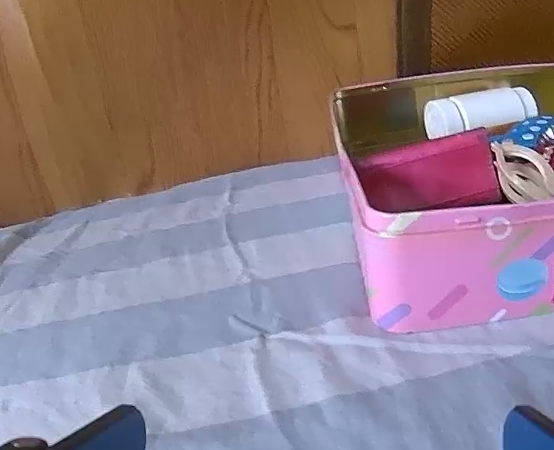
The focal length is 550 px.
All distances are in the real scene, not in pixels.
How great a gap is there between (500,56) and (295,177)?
0.269 metres

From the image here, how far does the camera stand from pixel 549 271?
26.3 centimetres

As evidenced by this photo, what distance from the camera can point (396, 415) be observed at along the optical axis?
0.770ft

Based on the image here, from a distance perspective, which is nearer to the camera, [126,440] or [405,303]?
[126,440]

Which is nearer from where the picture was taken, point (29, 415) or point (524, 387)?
point (524, 387)

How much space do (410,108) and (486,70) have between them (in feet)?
0.290

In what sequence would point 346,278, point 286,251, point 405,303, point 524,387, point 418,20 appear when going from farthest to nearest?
1. point 418,20
2. point 286,251
3. point 346,278
4. point 405,303
5. point 524,387

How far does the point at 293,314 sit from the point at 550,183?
179mm

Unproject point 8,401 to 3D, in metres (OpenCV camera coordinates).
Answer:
(-0.163, 0.101, 0.289)

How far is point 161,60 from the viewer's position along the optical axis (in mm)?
522

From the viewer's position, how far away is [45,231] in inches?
20.65

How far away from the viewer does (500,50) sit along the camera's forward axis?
0.549 m

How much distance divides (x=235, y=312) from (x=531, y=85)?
1.289 ft

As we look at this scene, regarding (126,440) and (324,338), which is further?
(324,338)

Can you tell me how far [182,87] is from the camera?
21.30 inches

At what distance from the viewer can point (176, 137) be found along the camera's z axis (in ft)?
1.854

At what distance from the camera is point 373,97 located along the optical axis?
0.527 metres

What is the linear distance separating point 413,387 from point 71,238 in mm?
362

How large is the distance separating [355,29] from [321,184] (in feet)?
0.579

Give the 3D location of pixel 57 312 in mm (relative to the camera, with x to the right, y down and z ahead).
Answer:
(-160, 60, 372)

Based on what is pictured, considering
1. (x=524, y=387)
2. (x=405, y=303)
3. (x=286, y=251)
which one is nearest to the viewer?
(x=524, y=387)

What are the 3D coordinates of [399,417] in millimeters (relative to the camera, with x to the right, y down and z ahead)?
(55, 87, 233)

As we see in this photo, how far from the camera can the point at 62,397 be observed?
286mm
